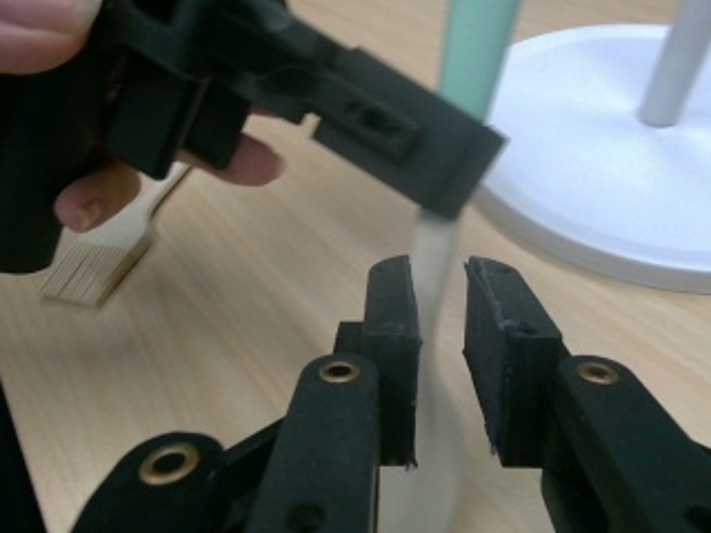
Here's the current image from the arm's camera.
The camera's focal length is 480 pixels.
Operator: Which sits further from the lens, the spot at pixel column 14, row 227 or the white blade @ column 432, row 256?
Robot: spot at pixel column 14, row 227
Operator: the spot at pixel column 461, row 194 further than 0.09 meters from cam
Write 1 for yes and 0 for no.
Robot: 1
